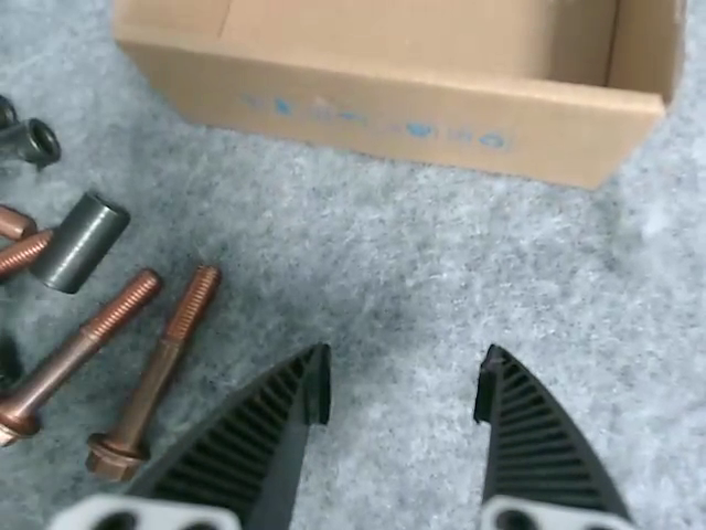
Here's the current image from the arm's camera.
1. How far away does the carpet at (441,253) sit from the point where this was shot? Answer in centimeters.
17.0
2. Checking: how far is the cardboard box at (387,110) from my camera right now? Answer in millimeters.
147
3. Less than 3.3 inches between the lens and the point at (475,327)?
No
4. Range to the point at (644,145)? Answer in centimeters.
17.2
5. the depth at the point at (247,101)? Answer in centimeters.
16.0
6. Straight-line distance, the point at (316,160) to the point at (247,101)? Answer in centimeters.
3.3
